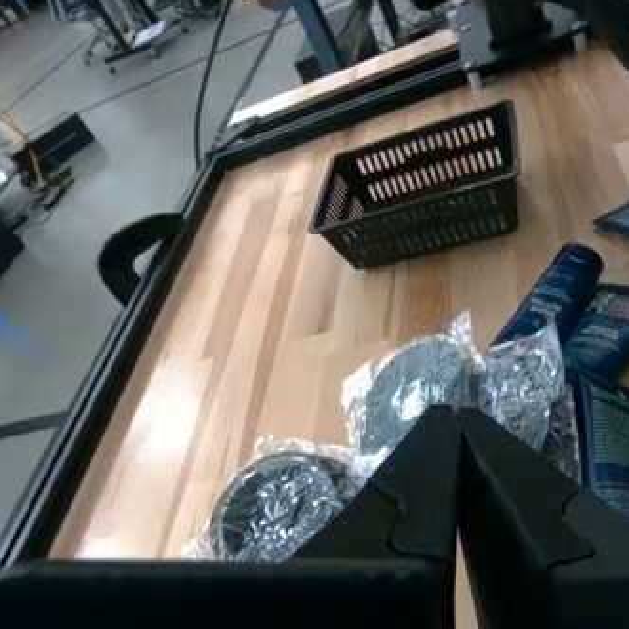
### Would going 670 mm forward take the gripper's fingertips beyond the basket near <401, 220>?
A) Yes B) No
A)

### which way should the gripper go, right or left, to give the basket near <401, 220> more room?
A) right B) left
A)

